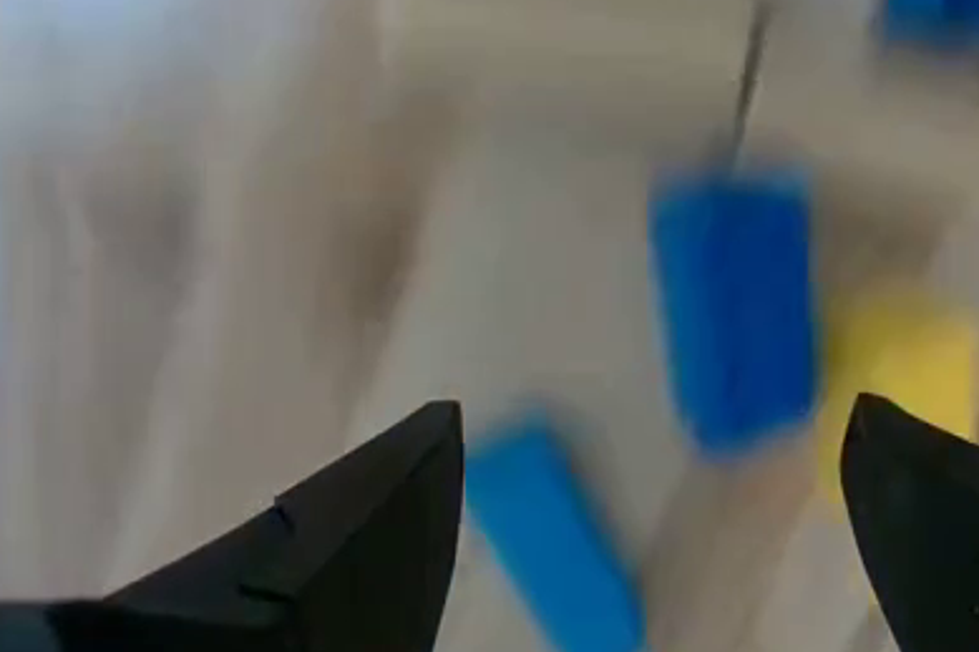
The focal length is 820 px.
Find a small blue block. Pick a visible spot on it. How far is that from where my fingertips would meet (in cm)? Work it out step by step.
Where the fingertips would meet: at (649, 442), depth ≈ 11.0 cm
Small blue block: at (529, 504), depth ≈ 19.9 cm
Ahead = object depth − fingertip depth = 19.9 − 11.0 = 8.9 cm
Right of the fingertips ≈ -2.1 cm
Down from the fingertips ≈ 3.1 cm
Distance = √(ahead² + right² + down²) = √(8.9² + (-2.1)² + 3.1²) = 9.7 cm
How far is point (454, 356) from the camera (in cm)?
19.2
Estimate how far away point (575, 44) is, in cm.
17.2
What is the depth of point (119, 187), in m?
0.158
